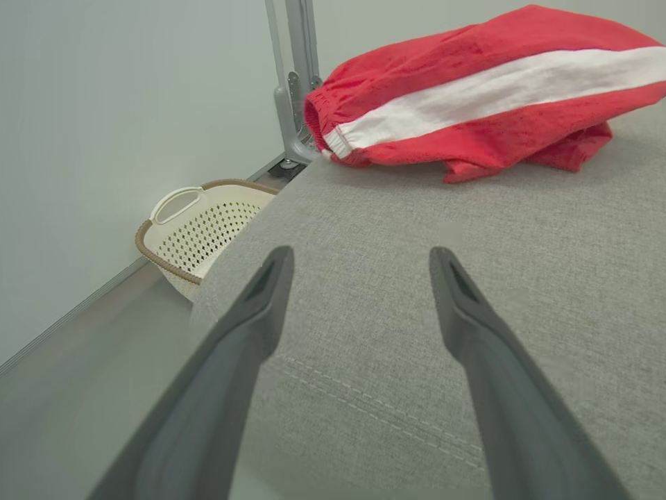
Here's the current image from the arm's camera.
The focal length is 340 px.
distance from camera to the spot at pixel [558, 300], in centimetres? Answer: 19 centimetres
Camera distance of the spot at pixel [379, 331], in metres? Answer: 0.20 metres
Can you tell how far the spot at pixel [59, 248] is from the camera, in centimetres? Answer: 53 centimetres
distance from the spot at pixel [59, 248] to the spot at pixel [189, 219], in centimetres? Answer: 22 centimetres
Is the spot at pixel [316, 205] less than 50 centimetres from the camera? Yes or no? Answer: yes
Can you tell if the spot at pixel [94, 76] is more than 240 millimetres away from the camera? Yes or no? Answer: yes
